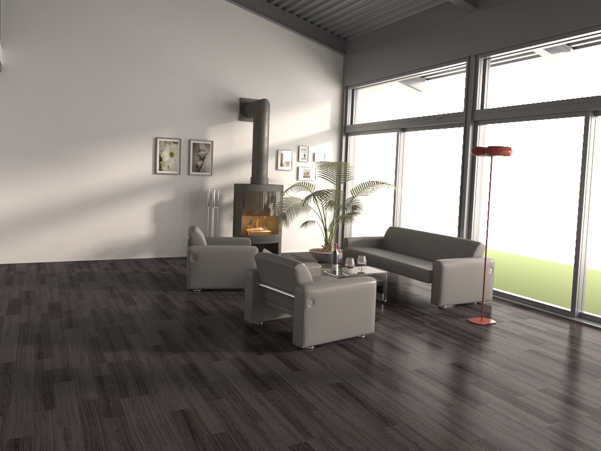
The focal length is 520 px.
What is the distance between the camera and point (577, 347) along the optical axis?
4.64 meters

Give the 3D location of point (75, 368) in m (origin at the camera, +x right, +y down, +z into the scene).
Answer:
(-1.61, 1.17, 3.72)

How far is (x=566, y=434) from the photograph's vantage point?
3030 mm

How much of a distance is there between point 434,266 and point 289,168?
160 inches

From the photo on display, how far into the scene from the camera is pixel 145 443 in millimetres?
2756

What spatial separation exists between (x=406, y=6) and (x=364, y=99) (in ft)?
7.81

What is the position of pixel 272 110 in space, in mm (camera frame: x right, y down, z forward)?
(-487, -1652, 9080)

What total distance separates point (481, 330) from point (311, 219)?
4.90 m

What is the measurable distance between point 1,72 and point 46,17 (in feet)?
3.28

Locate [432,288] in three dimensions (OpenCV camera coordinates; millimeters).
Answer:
(1488, 933, 5872)

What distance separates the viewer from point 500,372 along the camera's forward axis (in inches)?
156

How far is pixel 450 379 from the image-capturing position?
378cm

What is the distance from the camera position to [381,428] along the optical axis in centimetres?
301

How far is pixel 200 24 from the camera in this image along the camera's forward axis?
331 inches

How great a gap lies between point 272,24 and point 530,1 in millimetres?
4391

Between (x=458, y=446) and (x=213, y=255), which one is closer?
(x=458, y=446)

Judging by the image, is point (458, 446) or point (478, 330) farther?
point (478, 330)

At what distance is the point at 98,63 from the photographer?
776 centimetres

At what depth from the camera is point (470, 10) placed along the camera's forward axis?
678 cm

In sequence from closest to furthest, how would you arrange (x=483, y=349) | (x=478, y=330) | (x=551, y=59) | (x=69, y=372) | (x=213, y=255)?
(x=69, y=372)
(x=483, y=349)
(x=478, y=330)
(x=213, y=255)
(x=551, y=59)

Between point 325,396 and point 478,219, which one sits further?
point 478,219

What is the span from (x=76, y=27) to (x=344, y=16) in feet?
13.6

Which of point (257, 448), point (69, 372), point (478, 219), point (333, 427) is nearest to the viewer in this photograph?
point (257, 448)
